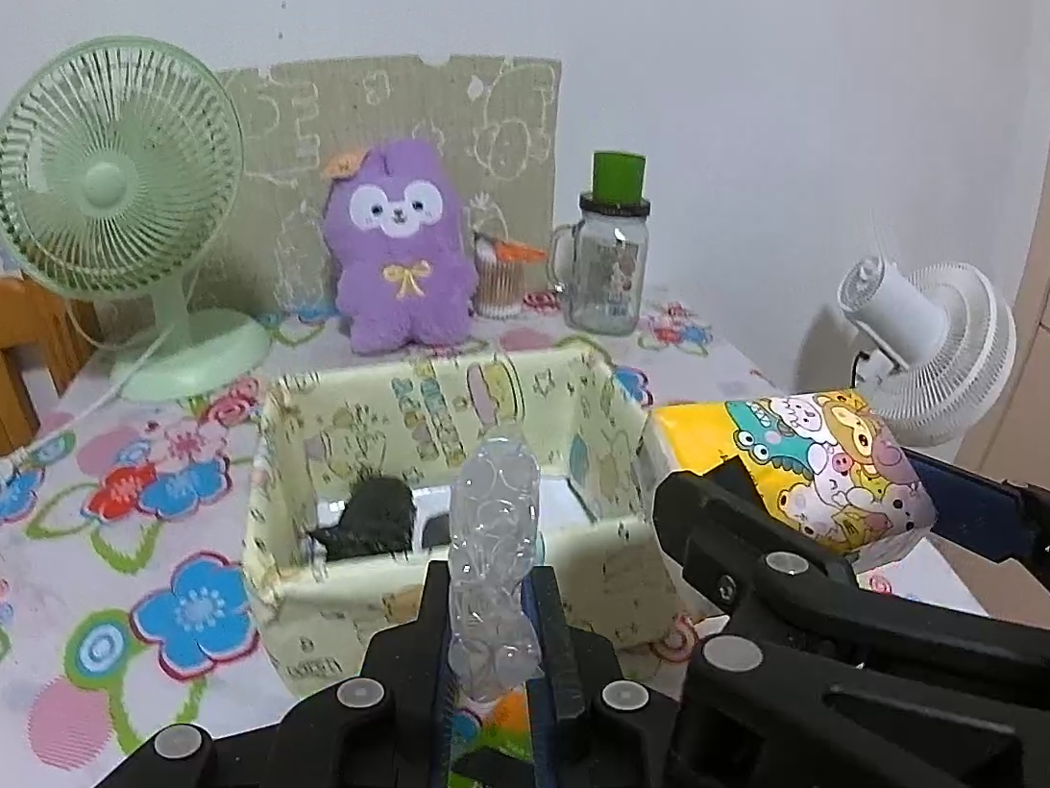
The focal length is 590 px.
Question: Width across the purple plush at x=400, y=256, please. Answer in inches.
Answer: I'd say 5 inches.

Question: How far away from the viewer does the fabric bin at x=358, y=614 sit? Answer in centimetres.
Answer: Around 21 centimetres.

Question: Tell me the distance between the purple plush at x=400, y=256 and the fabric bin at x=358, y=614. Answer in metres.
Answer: The distance is about 0.39 metres.

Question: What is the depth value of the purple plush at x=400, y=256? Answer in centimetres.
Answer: I'd estimate 53 centimetres.

